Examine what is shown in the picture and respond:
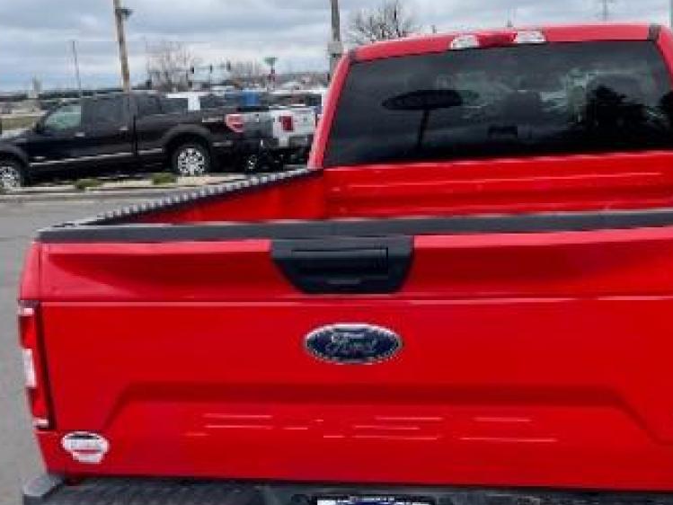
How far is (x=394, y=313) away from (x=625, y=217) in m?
0.62

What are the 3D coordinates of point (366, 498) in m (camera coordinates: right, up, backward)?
(0.08, -0.66, -2.75)

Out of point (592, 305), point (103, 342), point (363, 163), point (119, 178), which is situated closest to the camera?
point (592, 305)

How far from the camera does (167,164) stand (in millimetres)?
21548

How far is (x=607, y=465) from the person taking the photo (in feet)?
8.30

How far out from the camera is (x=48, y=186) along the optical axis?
2154 centimetres

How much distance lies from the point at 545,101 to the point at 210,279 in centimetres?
223

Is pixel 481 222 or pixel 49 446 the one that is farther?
pixel 49 446

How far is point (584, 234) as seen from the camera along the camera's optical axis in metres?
2.38

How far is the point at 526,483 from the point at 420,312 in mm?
541

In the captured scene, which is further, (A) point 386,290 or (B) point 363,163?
(B) point 363,163

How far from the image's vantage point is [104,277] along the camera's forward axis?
113 inches

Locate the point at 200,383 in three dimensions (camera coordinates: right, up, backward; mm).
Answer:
(-365, -356, -2821)

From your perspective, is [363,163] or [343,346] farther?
[363,163]

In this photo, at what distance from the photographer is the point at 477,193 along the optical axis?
439cm

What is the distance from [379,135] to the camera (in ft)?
15.1

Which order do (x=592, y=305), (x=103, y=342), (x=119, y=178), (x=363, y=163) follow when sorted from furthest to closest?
1. (x=119, y=178)
2. (x=363, y=163)
3. (x=103, y=342)
4. (x=592, y=305)

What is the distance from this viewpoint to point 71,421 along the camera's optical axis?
3005mm

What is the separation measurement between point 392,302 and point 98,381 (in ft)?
2.99

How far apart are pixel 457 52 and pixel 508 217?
7.14 ft

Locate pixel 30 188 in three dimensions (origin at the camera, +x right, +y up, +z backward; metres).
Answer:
(-6.11, 1.29, -21.39)

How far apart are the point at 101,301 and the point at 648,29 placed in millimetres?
2837

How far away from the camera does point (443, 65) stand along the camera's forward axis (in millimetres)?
4473
